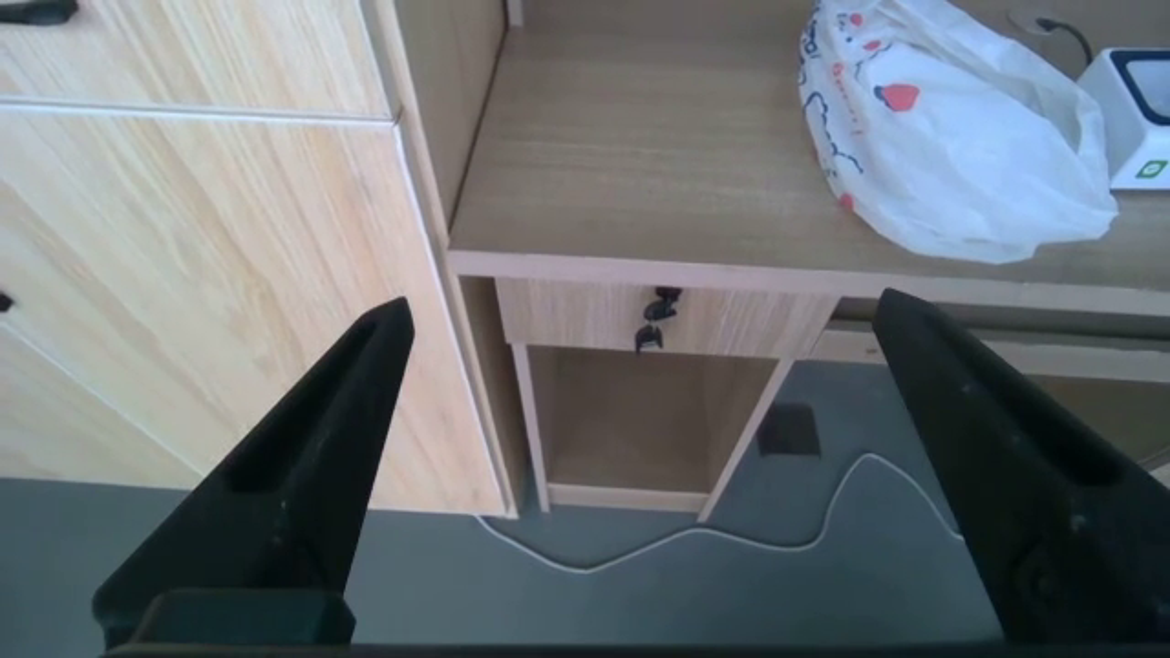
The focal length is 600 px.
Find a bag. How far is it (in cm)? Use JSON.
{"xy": [951, 119], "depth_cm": 40.8}
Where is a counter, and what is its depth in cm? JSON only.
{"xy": [640, 183], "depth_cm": 50.7}
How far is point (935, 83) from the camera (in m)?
0.42
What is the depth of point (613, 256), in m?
0.46
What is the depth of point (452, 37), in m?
0.46
